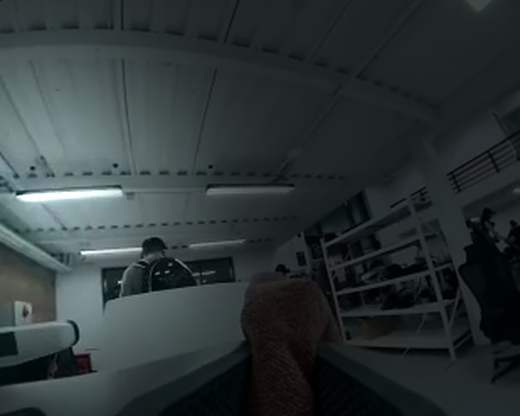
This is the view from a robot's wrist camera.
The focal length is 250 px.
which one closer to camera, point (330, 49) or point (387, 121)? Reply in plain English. Point (330, 49), it seems.
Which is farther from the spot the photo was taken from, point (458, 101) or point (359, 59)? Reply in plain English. Point (458, 101) is the farther one.
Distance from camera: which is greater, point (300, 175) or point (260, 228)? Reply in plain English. Point (260, 228) is more distant.
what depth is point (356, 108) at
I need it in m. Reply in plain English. Its depth is about 2.65 meters.
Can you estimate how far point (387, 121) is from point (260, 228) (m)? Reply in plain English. 3.24 meters
